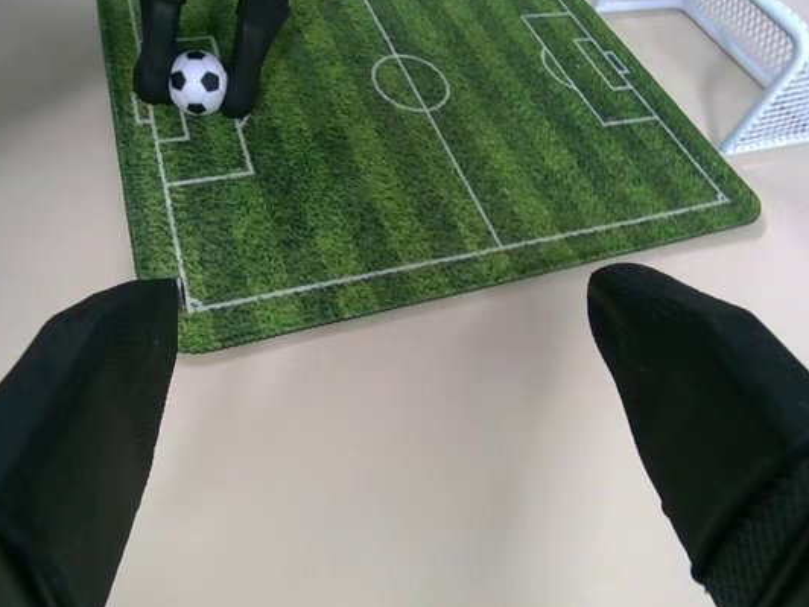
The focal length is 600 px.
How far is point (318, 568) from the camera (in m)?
0.142
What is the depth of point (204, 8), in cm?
25.9
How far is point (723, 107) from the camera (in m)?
0.276
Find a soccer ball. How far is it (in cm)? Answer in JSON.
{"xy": [198, 78], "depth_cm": 20.9}
